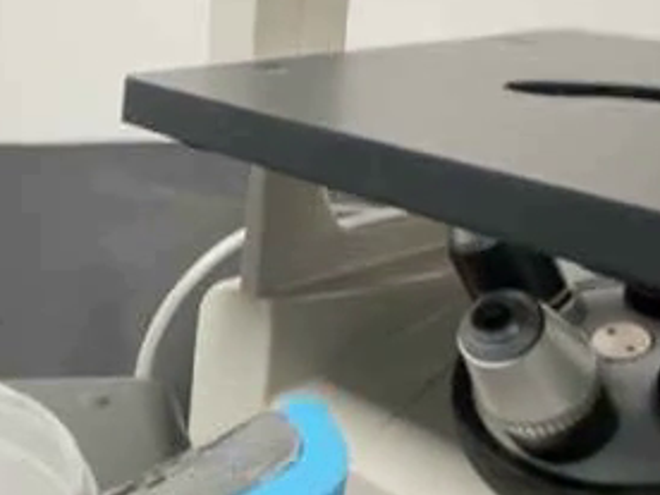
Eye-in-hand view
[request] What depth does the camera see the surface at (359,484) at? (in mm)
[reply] Depth: 268 mm.
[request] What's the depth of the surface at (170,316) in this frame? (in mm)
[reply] It's 368 mm away.
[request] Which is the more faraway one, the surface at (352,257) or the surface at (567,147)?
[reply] The more distant is the surface at (352,257).
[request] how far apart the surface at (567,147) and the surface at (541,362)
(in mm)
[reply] About 45 mm.
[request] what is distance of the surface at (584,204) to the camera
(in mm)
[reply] The surface at (584,204) sits about 168 mm away.
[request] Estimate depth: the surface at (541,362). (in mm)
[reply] 214 mm from the camera.
